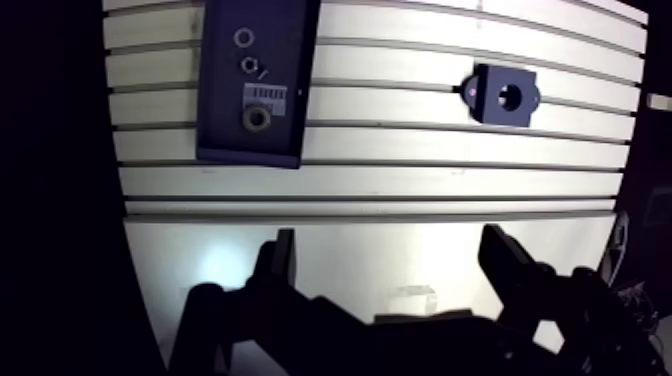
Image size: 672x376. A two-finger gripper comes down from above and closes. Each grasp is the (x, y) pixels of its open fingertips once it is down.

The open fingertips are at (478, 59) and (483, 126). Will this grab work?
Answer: Yes

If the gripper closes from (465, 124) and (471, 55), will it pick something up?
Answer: No

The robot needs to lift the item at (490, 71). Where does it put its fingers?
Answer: [[498, 127], [505, 60]]

